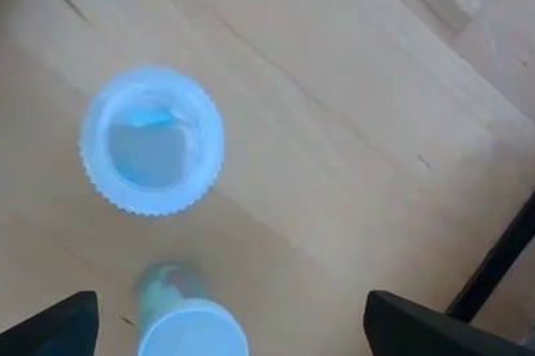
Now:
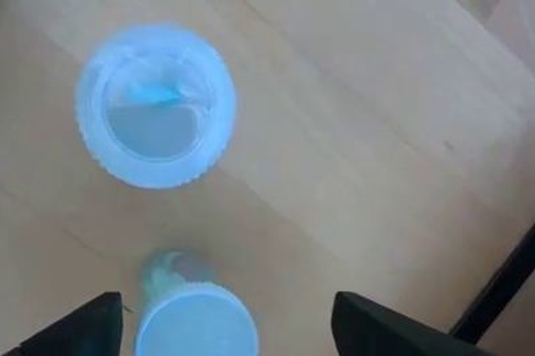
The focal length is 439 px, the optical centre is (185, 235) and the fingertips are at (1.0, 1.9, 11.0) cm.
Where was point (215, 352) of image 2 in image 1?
out of view
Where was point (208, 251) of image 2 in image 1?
[200, 265]
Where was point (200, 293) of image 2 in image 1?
[196, 310]
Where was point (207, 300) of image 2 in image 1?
[202, 316]
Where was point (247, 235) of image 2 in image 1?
[238, 249]
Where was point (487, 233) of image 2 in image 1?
[460, 243]
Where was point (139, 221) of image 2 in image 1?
[137, 239]
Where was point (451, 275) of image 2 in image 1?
[428, 283]
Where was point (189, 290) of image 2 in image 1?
[186, 307]
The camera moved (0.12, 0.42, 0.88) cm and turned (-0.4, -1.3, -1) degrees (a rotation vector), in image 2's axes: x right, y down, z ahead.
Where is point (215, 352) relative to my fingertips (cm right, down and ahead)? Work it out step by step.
In image 1: out of view, so can't triangulate
Depth by eye ≈ 9.2 cm
Right of the camera = (x - centre x) × depth / focal length = (215 - 185) × 9.2 / 439 = 0.6 cm
Down from the camera = (y - centre y) × depth / focal length = (352 - 235) × 9.2 / 439 = 2.5 cm
Offset = (right, down, depth) - fingertips = (0.6, 2.5, 9.2) - (1.0, 1.9, 11.0) = (-0.4, 0.6, -1.8) cm
Between the fingers? yes
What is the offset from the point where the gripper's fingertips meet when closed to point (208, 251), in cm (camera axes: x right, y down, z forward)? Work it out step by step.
In image 1: (200, 265)
Lens distortion: small
Without the rotation = (200, 265) rotated by (0.4, 1.3, 1) degrees = (209, 262)
Shift in y = 262 - 251 = 11 px
Pixels from centre = 262 - 235 = 27 px
Depth = (focal length × move down - pixels from centre × move ahead) / shift = (439 × 0.42 - 27 × 0.88) / 11 = (184.38 - 23.76) / 11 = 160.62 / 11 = 14.6 cm
Right of the camera = (x - centre x) × depth / focal length = (208 - 185) × 14.6 / 439 = 0.8 cm
Down from the camera = (y - centre y) × depth / focal length = (251 - 235) × 14.6 / 439 = 0.5 cm
Offset = (right, down, depth) - fingertips = (0.8, 0.5, 14.6) - (1.0, 1.9, 11.0) = (-0.2, -1.4, 3.6) cm
Between the fingers? no
